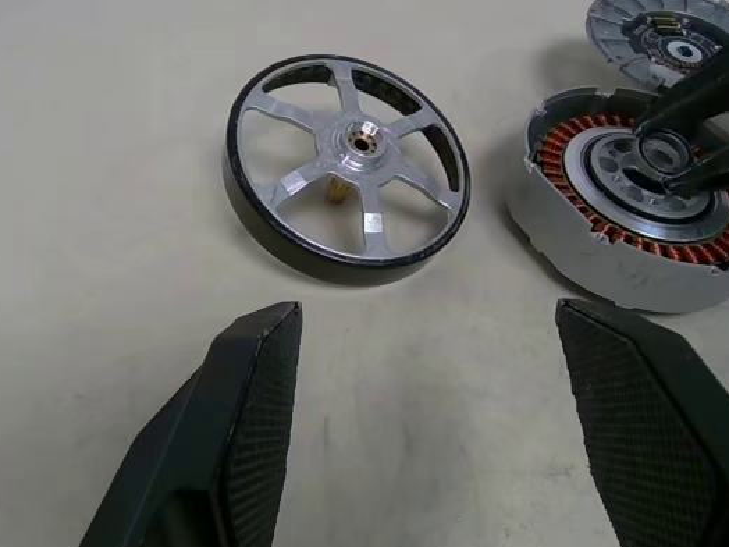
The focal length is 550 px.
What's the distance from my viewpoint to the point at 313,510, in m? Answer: Maybe 0.129 meters.
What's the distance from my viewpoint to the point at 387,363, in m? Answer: Maybe 0.153 meters.
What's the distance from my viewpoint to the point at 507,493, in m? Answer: Maybe 0.136 meters.
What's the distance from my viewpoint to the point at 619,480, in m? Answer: Maybe 0.078 meters.
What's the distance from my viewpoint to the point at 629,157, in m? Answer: Maybe 0.187 meters.
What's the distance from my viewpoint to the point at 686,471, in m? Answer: Maybe 0.062 meters.
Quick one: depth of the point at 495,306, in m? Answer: The camera is 0.170 meters from the point at 495,306.
